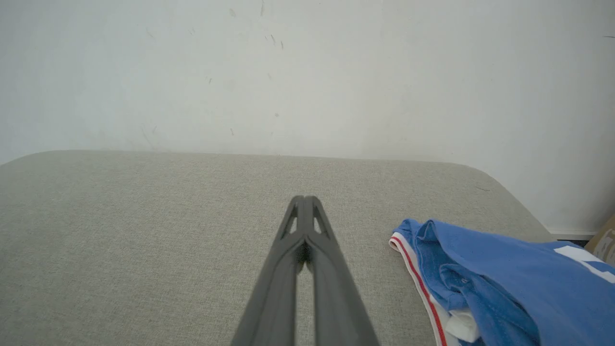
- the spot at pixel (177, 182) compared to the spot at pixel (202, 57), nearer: spot at pixel (177, 182)
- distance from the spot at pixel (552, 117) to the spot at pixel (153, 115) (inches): 37.4
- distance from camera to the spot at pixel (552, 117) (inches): 19.5
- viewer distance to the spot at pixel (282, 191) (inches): 13.8
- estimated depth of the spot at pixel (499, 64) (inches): 17.9
